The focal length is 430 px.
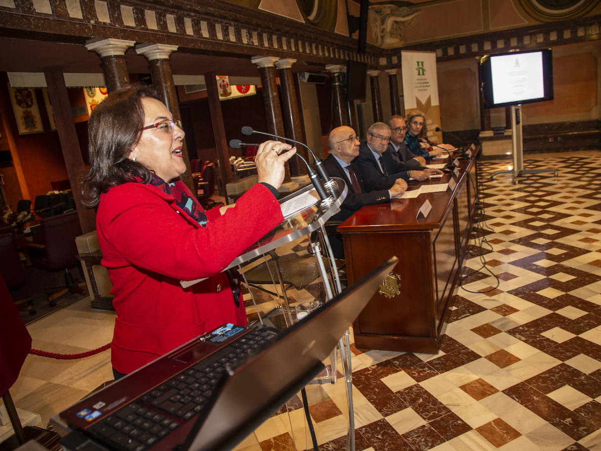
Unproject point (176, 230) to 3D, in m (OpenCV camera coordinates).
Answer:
(-0.27, 0.01, 0.97)

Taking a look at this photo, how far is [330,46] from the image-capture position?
27.8 ft

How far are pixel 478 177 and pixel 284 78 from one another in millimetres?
4732

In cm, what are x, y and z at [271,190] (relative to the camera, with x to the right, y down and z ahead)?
(-7, -8, 99)

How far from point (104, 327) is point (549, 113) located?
1291cm

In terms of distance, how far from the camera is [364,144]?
4.45 metres

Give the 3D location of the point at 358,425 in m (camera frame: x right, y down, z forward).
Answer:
(0.30, 1.04, 2.24)

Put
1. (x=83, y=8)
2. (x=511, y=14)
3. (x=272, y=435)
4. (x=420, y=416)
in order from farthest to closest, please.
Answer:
(x=511, y=14)
(x=83, y=8)
(x=420, y=416)
(x=272, y=435)

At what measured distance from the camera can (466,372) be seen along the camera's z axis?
8.51 feet

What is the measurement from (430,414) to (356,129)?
28.8ft

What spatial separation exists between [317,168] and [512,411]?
1835 millimetres

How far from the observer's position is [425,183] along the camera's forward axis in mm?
4144

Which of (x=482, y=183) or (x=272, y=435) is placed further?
(x=482, y=183)

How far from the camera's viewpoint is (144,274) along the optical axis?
117 centimetres

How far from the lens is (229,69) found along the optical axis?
800 centimetres

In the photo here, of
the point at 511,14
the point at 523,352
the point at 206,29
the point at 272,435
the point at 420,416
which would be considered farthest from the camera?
the point at 511,14

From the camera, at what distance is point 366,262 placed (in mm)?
2827

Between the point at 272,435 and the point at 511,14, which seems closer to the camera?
the point at 272,435

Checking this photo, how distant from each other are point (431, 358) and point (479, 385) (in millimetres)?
392

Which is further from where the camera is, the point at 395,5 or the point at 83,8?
the point at 395,5

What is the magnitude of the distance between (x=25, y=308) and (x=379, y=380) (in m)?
4.31

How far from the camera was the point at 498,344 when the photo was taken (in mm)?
2853

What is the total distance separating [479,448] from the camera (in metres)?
1.97
